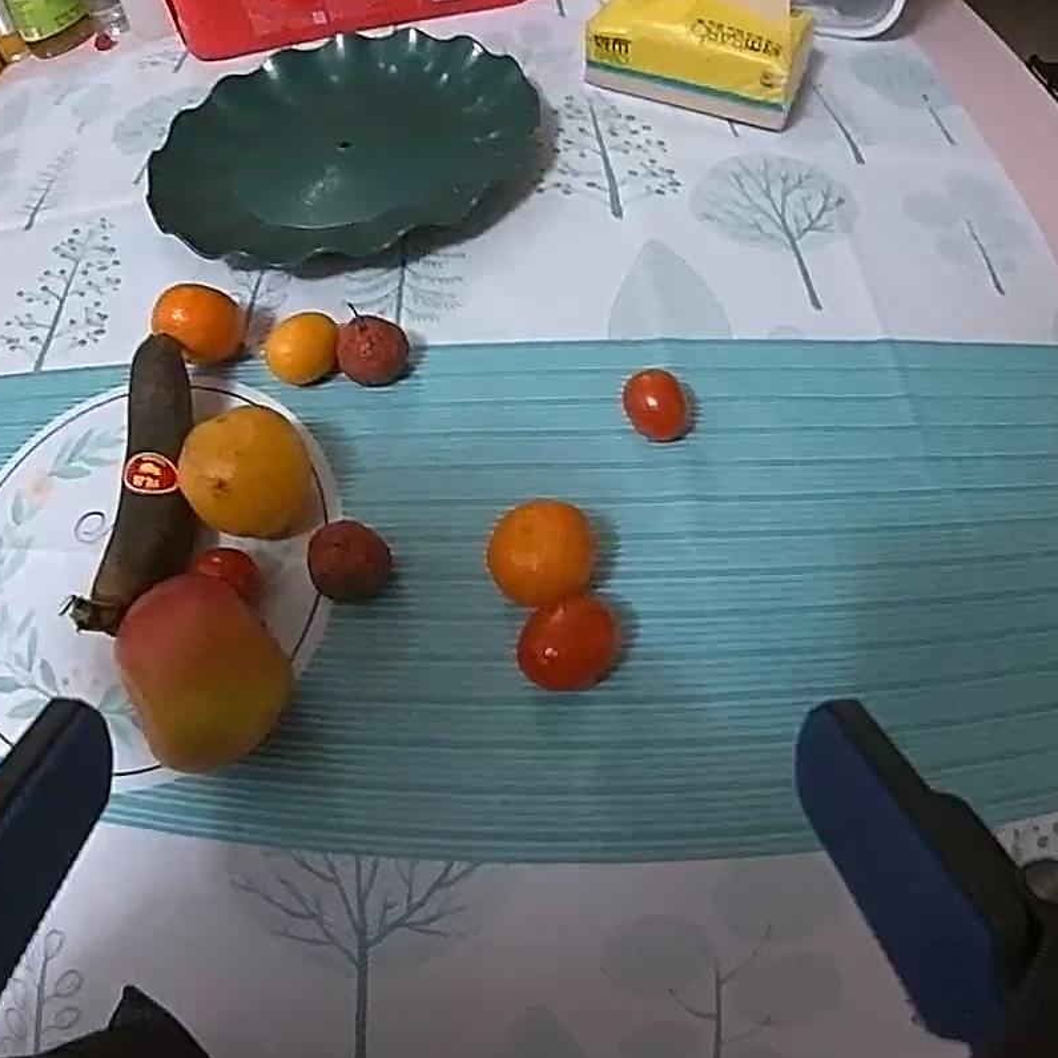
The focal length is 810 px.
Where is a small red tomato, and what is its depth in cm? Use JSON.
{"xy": [566, 647], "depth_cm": 27.2}
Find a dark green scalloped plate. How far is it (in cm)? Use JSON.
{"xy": [352, 143], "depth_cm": 47.9}
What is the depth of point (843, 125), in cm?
45.1
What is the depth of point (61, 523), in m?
0.357
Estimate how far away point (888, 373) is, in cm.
34.5
